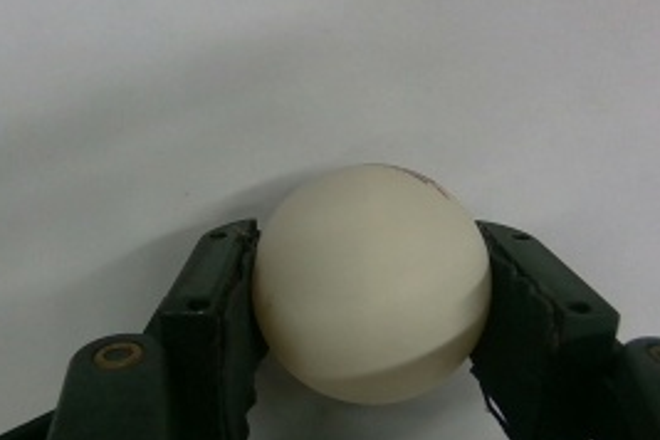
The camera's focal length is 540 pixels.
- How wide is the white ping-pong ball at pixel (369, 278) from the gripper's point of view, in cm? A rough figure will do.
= 3
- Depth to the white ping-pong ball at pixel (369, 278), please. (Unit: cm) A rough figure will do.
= 7
